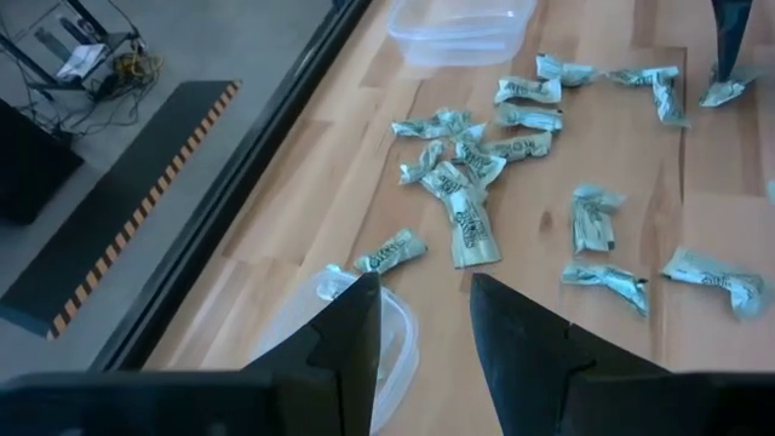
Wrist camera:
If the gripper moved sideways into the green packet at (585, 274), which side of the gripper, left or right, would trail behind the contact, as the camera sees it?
left
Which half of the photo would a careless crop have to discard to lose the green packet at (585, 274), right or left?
right
